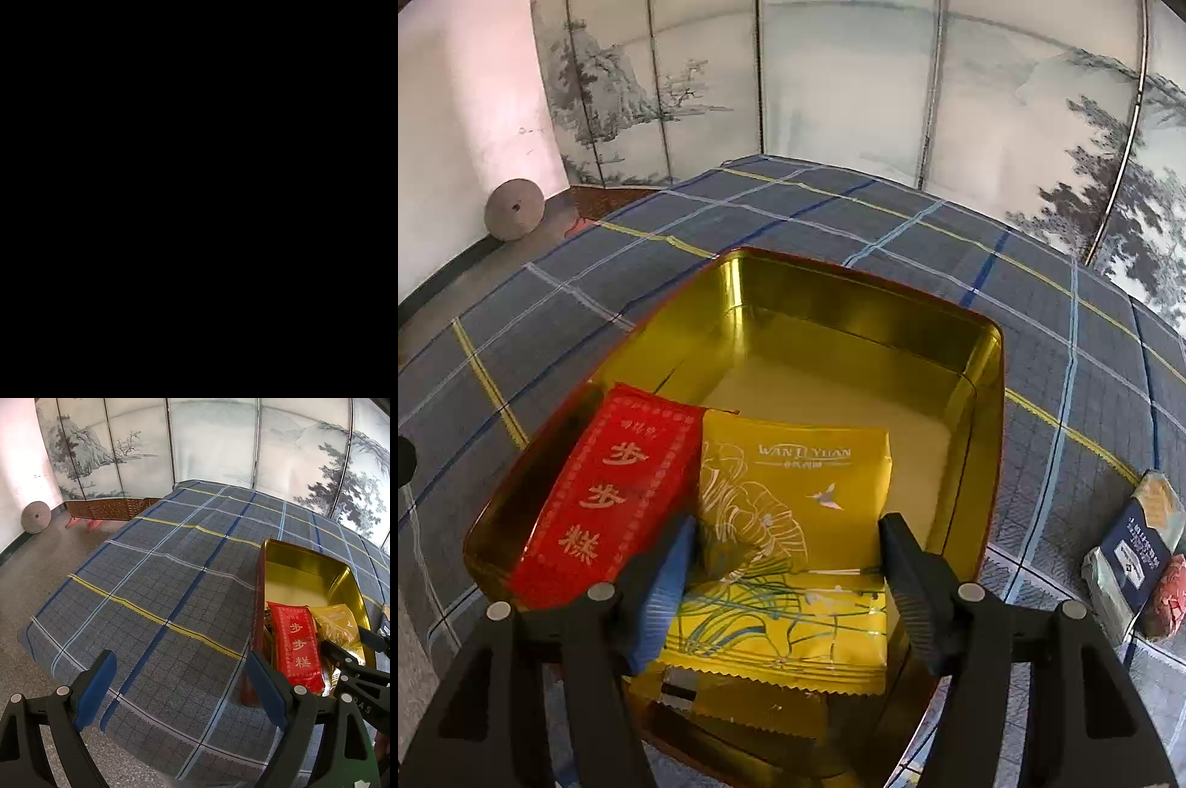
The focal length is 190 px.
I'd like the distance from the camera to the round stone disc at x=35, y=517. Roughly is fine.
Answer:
About 162 centimeters
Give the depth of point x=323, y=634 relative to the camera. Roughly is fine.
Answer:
About 16 centimeters
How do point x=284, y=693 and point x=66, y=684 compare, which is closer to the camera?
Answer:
Point x=284, y=693
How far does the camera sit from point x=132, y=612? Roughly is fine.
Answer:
About 24 centimeters
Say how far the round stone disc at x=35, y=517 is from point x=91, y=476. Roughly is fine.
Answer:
About 130 centimeters
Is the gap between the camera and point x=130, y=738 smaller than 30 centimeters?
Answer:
Yes
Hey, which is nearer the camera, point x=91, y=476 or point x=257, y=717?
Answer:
Point x=257, y=717
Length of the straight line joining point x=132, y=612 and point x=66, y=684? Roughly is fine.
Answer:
About 13 centimeters
